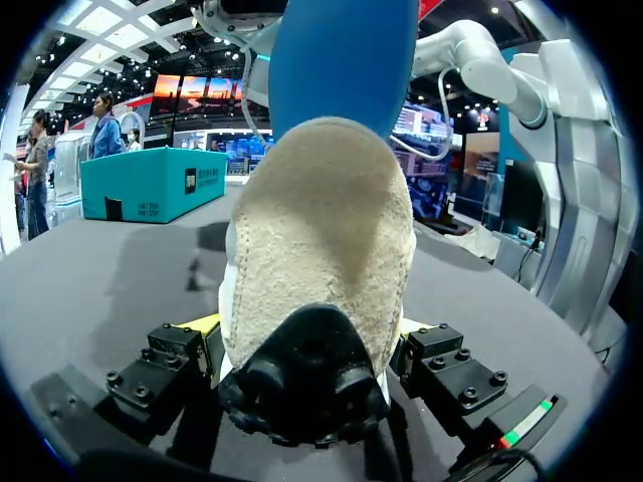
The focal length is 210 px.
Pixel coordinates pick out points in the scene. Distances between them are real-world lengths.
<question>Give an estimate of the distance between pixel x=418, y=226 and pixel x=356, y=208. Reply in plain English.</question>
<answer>It's about 531 mm.</answer>
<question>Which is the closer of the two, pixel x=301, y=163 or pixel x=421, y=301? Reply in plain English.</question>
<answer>The nearer one is pixel x=301, y=163.</answer>
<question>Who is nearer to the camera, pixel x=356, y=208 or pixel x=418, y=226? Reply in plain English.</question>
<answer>Closer: pixel x=356, y=208</answer>
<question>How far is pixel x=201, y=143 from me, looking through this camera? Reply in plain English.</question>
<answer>5068 mm from the camera.</answer>
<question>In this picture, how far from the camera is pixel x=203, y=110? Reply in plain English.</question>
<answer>Roughly 4716 mm from the viewpoint.</answer>
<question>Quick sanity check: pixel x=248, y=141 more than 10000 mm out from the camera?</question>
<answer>no</answer>
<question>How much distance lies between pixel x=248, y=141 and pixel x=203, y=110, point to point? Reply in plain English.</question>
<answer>I get 1786 mm.</answer>
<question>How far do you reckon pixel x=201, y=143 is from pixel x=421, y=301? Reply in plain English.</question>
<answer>I'd say 6606 mm.</answer>
